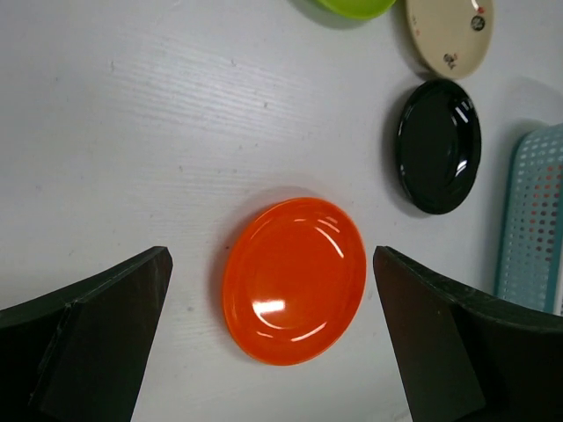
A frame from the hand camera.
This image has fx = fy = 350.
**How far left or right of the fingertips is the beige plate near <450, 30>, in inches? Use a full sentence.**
Laterally, the beige plate near <450, 30> lies away from the gripper tips by 7.8 in to the right.

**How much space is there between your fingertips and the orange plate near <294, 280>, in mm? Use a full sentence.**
The distance separating the orange plate near <294, 280> from the fingertips is 170 mm.

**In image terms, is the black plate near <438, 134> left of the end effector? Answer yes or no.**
no

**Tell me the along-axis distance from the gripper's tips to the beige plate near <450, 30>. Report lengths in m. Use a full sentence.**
The beige plate near <450, 30> lies ahead of the gripper tips, along the gripper axis, by 0.328 m.

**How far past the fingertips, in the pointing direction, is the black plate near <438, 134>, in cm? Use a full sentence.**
Ignoring sideways offset, the black plate near <438, 134> is ahead of the fingertips along the gripper's axis by 23.6 cm.

